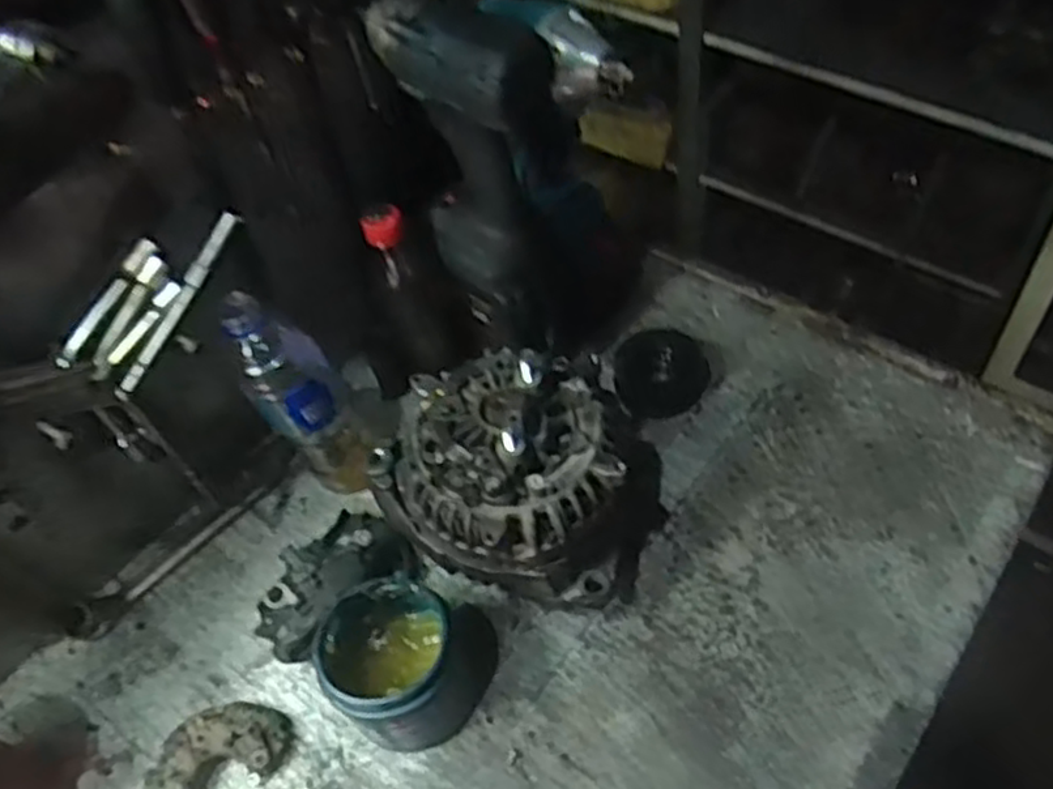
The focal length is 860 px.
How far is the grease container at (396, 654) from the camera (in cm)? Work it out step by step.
Endpoints: (399, 577), (399, 752)
Physical size ~ 12.1 cm
Size in pixels = 752 - 577 = 175 px
Depth = focal length * physical size / size in pixels = 860 * 12.1 / 175 = 59.5 cm
